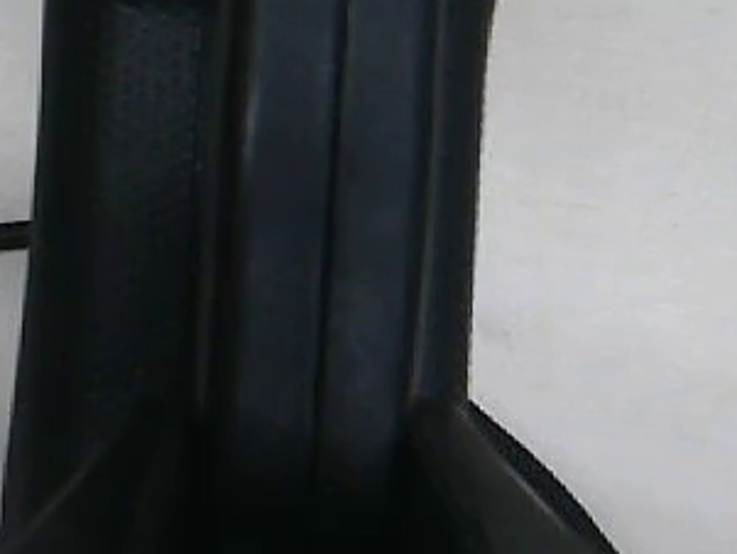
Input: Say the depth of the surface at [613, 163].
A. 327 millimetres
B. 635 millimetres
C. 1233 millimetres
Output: A
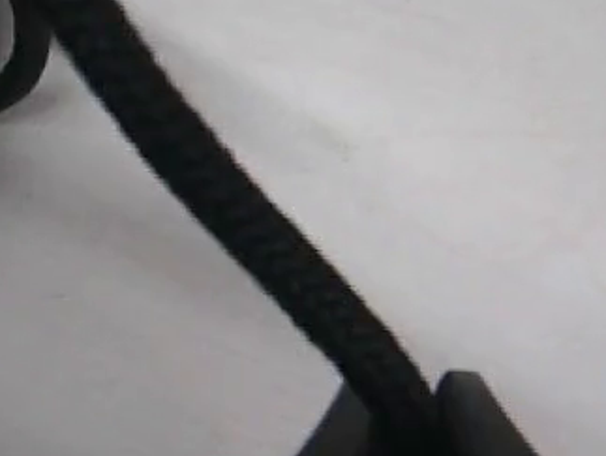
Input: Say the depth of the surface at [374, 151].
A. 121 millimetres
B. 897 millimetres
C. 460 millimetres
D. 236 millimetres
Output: D
